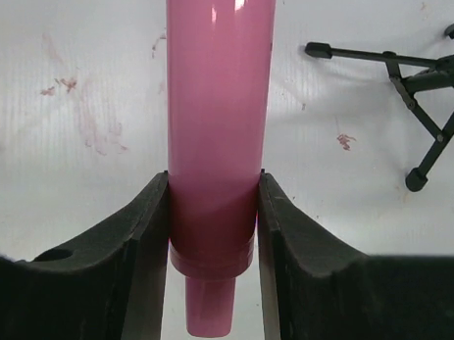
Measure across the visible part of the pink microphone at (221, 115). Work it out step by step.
True span ≈ 3.1 cm
Edges: (169, 115), (265, 115)
Span in pixels = 265 - 169 = 96 px
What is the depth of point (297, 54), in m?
0.327
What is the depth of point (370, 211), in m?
0.343
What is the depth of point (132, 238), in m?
0.086
